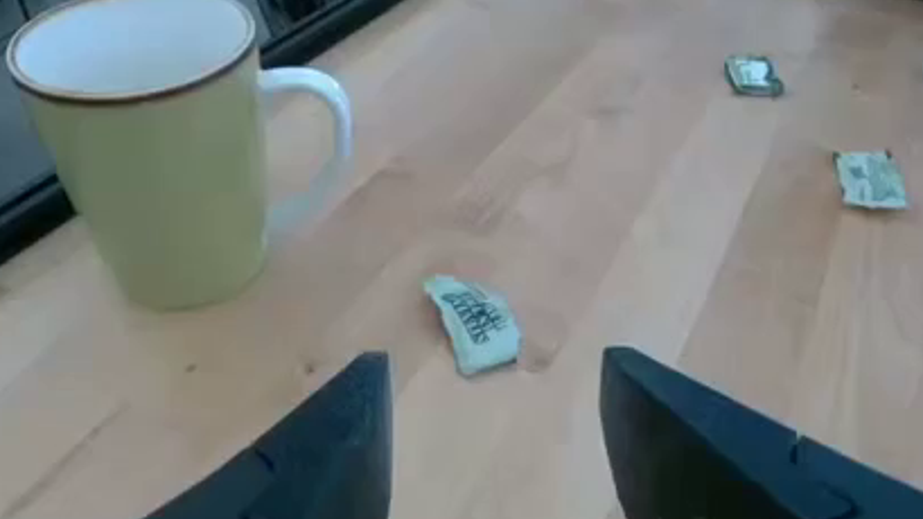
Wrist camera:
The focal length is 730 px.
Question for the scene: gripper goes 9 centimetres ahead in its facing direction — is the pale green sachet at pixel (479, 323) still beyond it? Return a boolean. True
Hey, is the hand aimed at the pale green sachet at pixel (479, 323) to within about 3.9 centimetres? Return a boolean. False
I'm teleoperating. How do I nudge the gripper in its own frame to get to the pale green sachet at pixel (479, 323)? 1.4 centimetres to the right, 8.7 centimetres down, 19.5 centimetres forward
